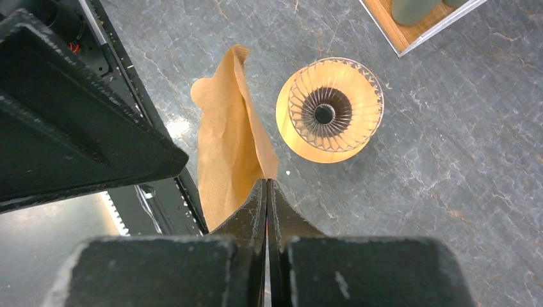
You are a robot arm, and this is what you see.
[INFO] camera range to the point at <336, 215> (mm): 469
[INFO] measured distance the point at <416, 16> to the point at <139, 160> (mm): 466
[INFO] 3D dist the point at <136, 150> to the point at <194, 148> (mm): 364
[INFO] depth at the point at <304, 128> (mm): 326
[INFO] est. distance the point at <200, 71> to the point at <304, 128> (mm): 247
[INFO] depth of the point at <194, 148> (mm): 475
